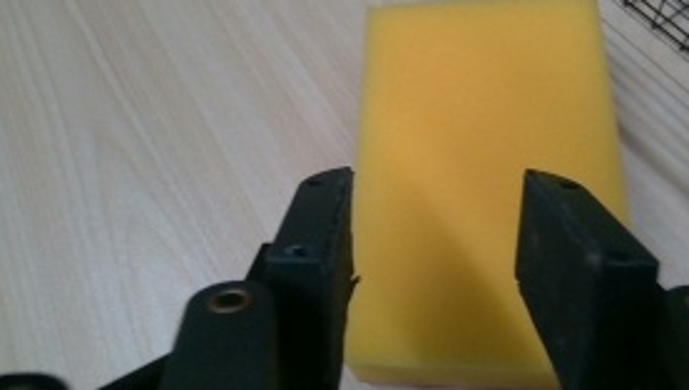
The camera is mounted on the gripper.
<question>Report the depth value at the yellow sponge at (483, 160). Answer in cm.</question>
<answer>14.0 cm</answer>
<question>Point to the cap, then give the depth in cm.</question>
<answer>cap not found</answer>
